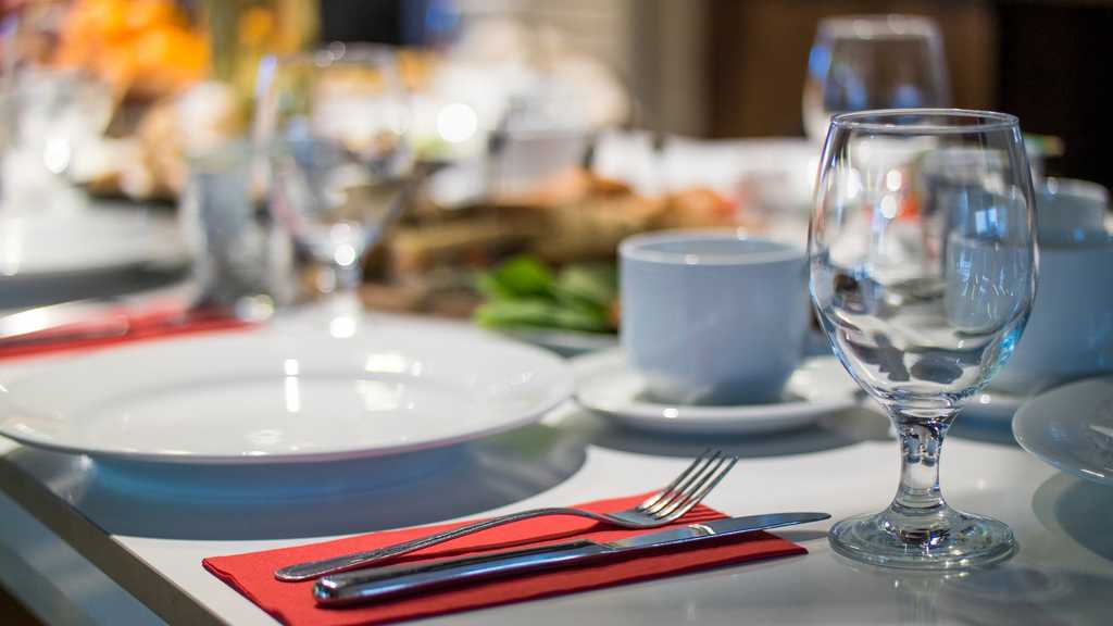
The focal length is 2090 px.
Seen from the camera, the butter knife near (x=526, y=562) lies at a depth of 31.1 inches.
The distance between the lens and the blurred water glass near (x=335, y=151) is 47.8 inches.
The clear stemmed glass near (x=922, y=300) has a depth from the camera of 31.6 inches.
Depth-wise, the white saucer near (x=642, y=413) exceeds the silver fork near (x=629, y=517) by 5.3 inches.
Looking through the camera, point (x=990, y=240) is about 30.9 inches away.
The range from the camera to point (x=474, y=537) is 32.8 inches.
